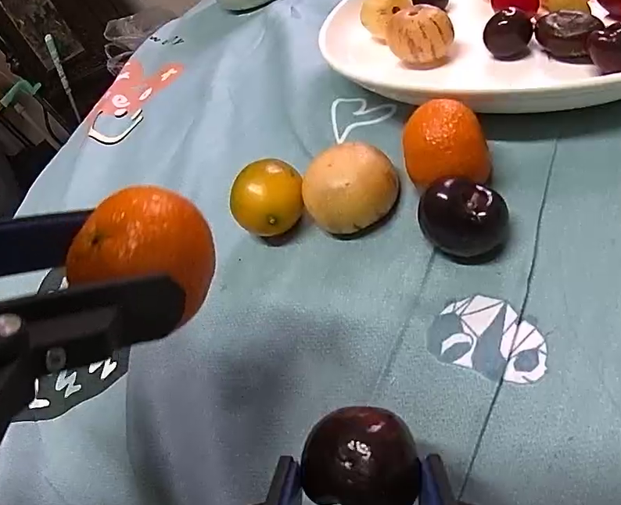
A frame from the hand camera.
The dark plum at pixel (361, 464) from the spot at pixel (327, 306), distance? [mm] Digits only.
105
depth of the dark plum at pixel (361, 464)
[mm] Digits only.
104
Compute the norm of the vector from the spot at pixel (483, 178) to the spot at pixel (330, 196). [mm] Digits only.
67
